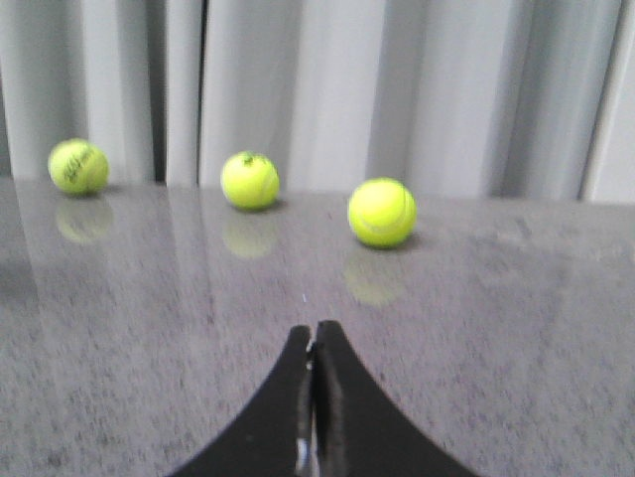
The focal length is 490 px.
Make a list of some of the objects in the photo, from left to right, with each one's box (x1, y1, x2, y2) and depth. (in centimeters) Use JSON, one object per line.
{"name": "white curtain", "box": [0, 0, 635, 200], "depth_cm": 63.4}
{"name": "yellow tennis ball", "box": [49, 139, 109, 194], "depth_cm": 57.3}
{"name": "yellow tennis ball", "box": [221, 151, 280, 210], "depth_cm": 54.8}
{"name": "yellow tennis ball", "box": [348, 178, 417, 247], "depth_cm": 45.0}

